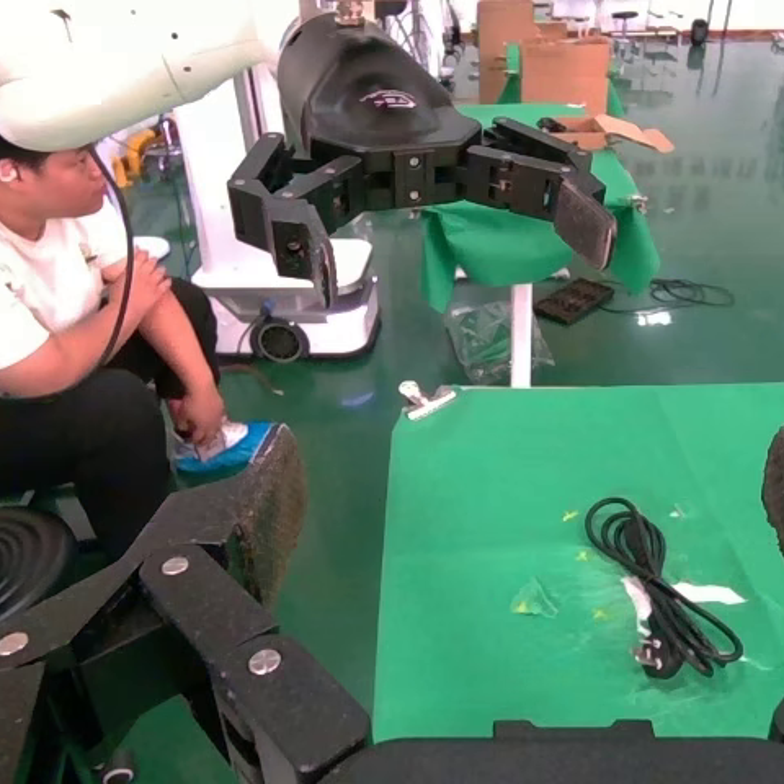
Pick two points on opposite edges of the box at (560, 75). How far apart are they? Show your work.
Real size ≈ 31.0 cm
Edge pixels: (523, 75), (606, 75)
Size in the image = 606 - 523 = 83 px
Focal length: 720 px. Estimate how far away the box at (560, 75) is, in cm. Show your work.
Distance = focal length * real size / size in the image = 720 * 31.0 / 83 = 268.9 cm
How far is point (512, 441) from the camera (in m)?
0.830
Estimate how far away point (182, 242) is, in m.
3.230
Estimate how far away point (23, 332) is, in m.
1.024
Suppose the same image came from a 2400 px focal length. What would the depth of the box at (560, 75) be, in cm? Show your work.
Distance = focal length * real size / size in the image = 2400 * 31.0 / 83 = 896.4 cm
